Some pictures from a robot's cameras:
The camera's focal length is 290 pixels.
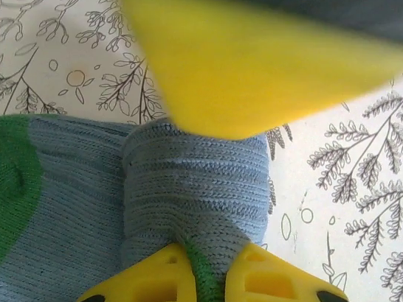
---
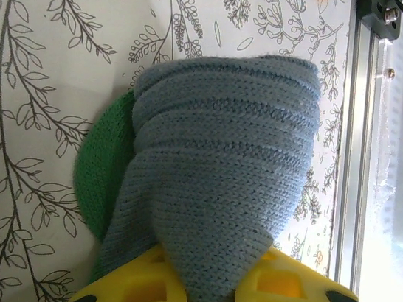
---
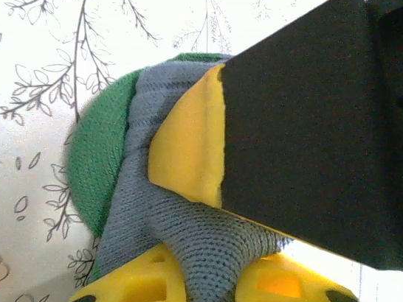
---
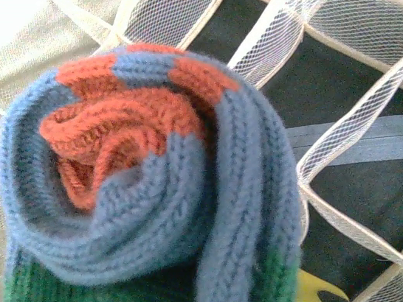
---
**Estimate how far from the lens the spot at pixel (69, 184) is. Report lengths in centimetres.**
6.6cm

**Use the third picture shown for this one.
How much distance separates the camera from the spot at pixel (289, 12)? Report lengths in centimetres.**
17.4cm

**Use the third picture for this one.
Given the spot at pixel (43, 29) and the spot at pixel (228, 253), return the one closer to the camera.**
the spot at pixel (228, 253)

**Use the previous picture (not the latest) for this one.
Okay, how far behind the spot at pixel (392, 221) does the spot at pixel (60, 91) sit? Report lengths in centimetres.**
5.2cm

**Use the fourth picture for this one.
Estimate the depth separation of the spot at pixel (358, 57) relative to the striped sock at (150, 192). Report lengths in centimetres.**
13.1cm

